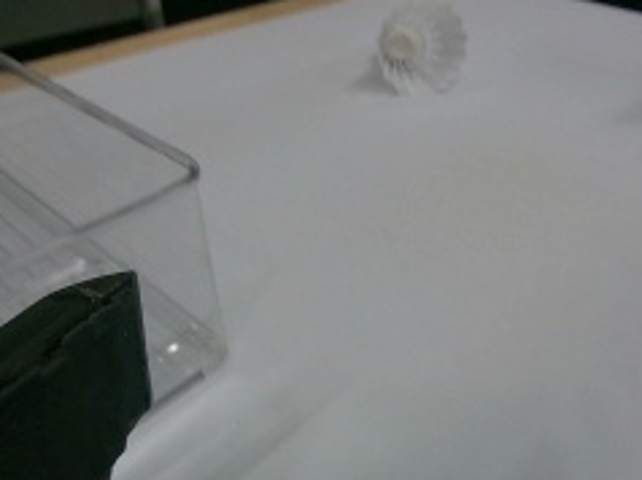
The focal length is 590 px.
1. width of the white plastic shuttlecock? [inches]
2.3
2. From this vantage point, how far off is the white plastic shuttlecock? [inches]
15.9
